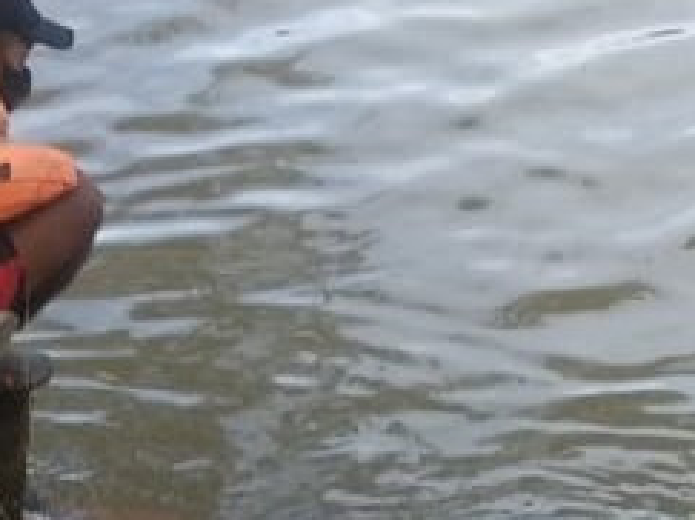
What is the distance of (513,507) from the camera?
562 cm

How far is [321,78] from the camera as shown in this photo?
825 cm

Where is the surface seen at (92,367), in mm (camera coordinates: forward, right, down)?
(6341, -785, 332)

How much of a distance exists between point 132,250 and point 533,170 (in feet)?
4.94

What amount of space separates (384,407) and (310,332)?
0.50 metres

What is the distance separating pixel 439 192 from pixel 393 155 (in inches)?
13.7

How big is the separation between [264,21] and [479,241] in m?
2.13

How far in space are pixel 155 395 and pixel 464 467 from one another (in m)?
1.01

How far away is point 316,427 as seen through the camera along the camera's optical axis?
6028 millimetres

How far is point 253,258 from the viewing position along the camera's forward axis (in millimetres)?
6963

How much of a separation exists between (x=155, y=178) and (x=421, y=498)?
2227 mm

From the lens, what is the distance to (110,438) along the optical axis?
600 cm

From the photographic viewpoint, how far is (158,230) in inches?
281

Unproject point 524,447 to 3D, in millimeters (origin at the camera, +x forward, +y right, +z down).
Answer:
(5886, 512, 540)

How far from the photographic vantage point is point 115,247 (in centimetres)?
703

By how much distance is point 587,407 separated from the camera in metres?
6.06

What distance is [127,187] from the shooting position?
7.42m

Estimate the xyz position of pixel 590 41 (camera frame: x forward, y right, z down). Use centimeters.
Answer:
(847, 100, -89)
